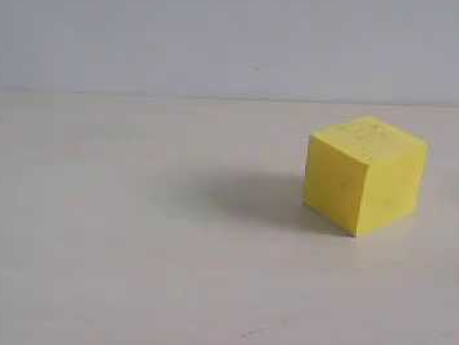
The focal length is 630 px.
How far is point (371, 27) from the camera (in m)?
0.60
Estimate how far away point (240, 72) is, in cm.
64.7
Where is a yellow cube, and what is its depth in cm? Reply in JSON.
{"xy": [366, 164], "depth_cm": 42.3}
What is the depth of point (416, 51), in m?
0.61
